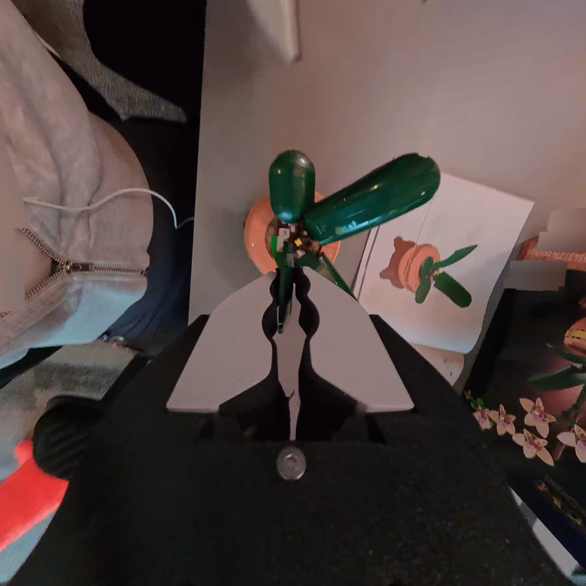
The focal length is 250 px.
Operator: Which one is farther, camera-wise: the point at (95, 140) or the point at (40, 57)?
Robot: The point at (95, 140)
Operator: Verify: the point at (59, 488) has smaller depth from the camera than the point at (61, 271). Write 1 for yes and 0 for no.
Robot: 0
Operator: Depth to the point at (448, 203), please. Round it. Spell it out.
Robot: Twenty-eight centimetres
Operator: How far is the point at (448, 203) from the point at (40, 57)? Round it. Spell it out.
Robot: Thirty-eight centimetres
Operator: Who's closer to the camera, the point at (117, 177) or the point at (96, 380)?
Robot: The point at (117, 177)
